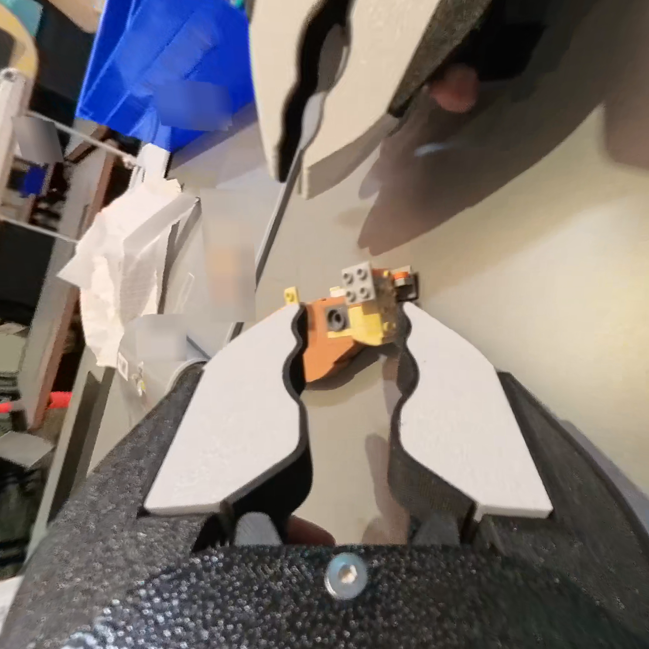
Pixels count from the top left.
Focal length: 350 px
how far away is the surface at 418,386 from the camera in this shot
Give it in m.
Close to 0.085 m.
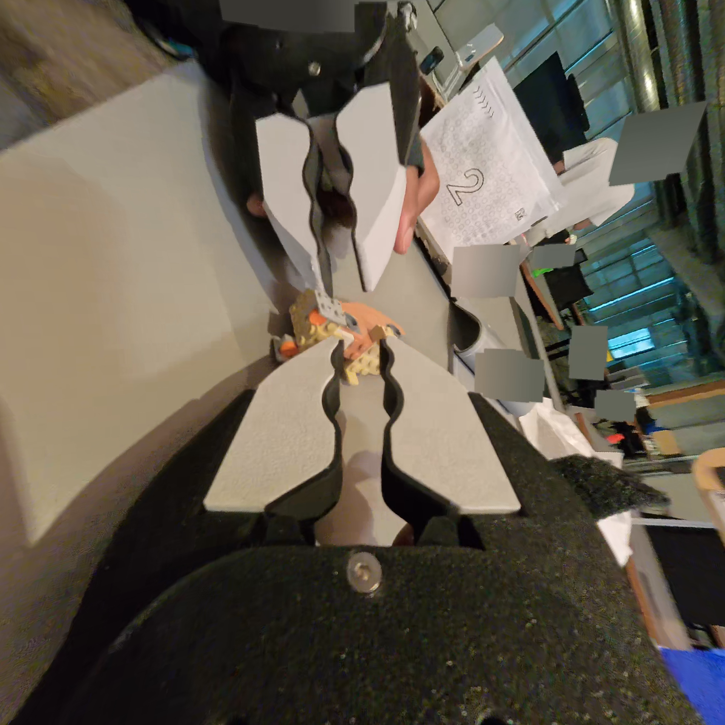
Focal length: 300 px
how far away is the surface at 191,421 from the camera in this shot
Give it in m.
Close to 0.116 m.
